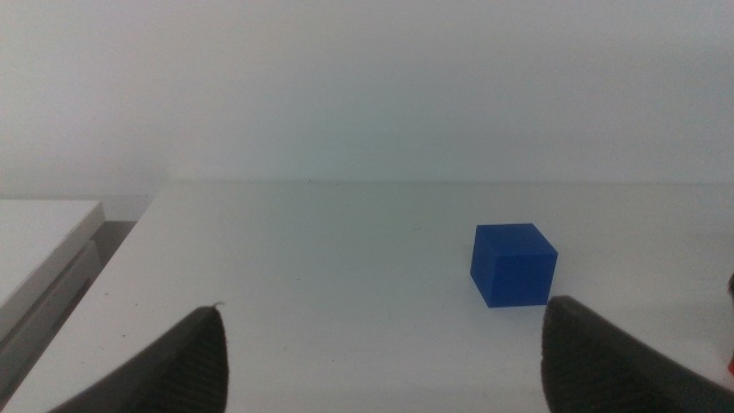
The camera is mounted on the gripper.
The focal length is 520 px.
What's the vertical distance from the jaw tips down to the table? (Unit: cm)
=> To bring its tips level with the table, the hand must descend 18.7 centimeters.
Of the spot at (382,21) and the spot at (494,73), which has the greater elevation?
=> Of the spot at (382,21) and the spot at (494,73), the spot at (382,21) is higher.
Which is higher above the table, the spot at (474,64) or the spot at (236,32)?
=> The one that's higher is the spot at (236,32).
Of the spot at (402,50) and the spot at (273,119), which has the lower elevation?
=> Of the spot at (402,50) and the spot at (273,119), the spot at (273,119) is lower.
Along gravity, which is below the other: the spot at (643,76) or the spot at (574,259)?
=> Of the spot at (643,76) and the spot at (574,259), the spot at (574,259) is lower.
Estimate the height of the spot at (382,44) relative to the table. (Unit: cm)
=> Relative to the table, the height of the spot at (382,44) is 16.7 centimeters.
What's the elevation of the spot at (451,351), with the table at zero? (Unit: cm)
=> Measured up from the table, the spot at (451,351) is at 0.0 centimeters.
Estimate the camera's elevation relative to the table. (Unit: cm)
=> The camera is 26.9 centimeters above the table.
